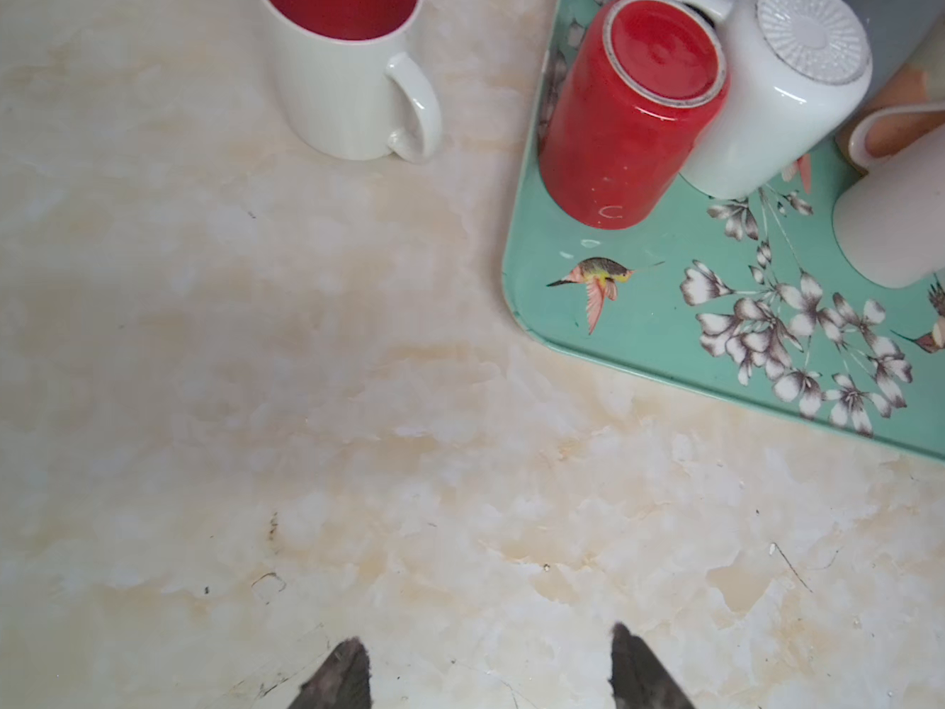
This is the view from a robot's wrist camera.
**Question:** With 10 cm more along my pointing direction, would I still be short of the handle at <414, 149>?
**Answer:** Yes

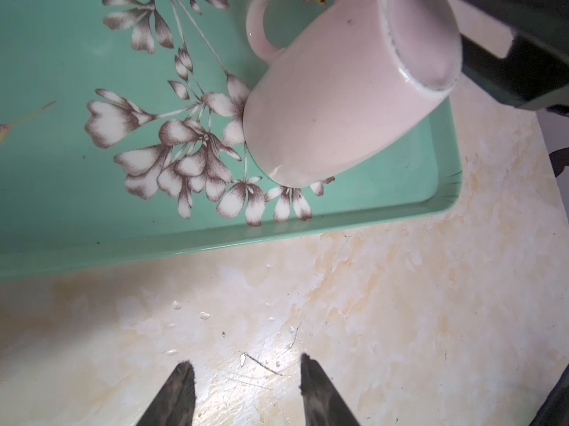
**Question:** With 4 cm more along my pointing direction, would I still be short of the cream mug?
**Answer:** Yes

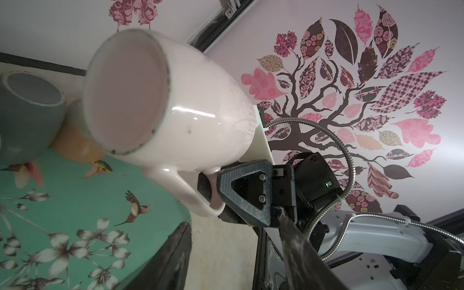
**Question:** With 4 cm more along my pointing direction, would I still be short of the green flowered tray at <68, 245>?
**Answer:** Yes

